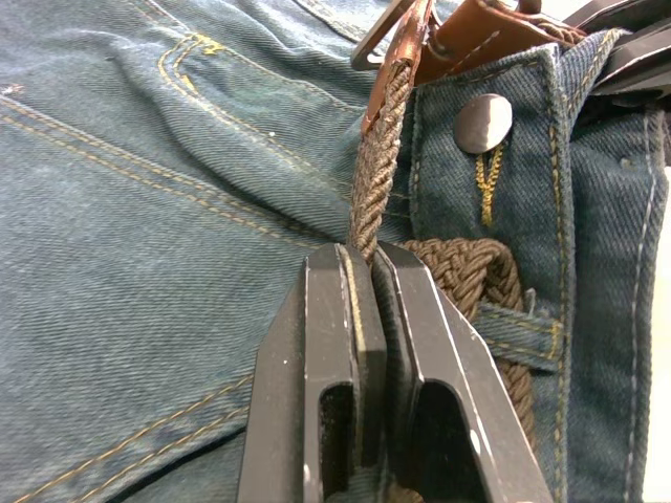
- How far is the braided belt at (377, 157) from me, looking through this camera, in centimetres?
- 9.2 cm.
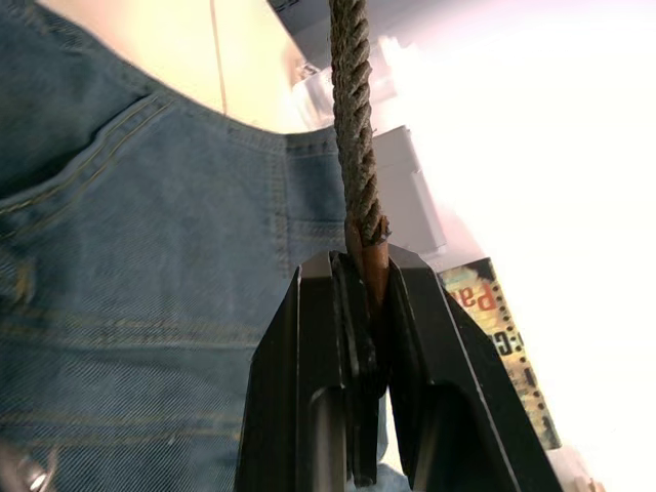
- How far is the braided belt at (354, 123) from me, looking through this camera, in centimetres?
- 7.1 cm.
